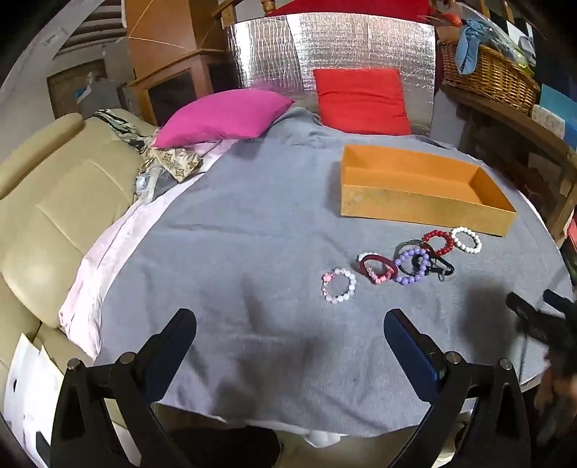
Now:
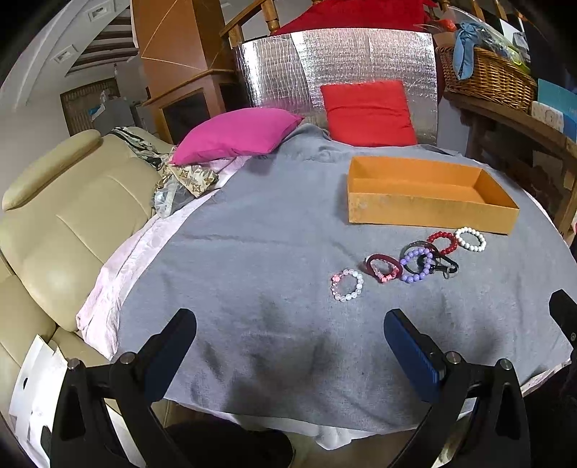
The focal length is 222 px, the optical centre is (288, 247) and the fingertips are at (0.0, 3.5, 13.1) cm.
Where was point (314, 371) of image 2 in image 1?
[304, 376]
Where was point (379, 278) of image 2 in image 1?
[373, 279]
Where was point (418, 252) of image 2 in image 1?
[413, 252]
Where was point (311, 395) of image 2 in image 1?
[300, 400]
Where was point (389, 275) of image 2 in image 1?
[383, 276]
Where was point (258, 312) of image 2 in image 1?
[244, 312]
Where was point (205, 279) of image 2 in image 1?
[188, 274]
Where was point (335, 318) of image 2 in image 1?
[325, 320]
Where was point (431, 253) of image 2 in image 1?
[427, 254]
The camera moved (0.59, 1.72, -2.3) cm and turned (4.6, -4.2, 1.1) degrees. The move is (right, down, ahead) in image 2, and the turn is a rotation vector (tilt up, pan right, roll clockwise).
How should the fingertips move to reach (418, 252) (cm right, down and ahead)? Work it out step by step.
In image 1: (413, 252)
Lens distortion: too large to triangulate
Depth ≈ 28.9 cm
Right of the camera ≈ 19.4 cm
Down from the camera ≈ 0.7 cm
From the fingertips = (right, down, depth) − fingertips = (19.4, 0.7, 28.9) − (0.0, 3.5, 13.1) = (19.4, -2.8, 15.8) cm
Between the fingers? no
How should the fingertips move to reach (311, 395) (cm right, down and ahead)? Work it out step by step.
In image 1: (300, 400)
Lens distortion: too large to triangulate
Depth ≈ 20.1 cm
Right of the camera ≈ 2.5 cm
Down from the camera ≈ 16.1 cm
From the fingertips = (right, down, depth) − fingertips = (2.5, 16.1, 20.1) − (0.0, 3.5, 13.1) = (2.5, 12.6, 7.0) cm
Between the fingers? no
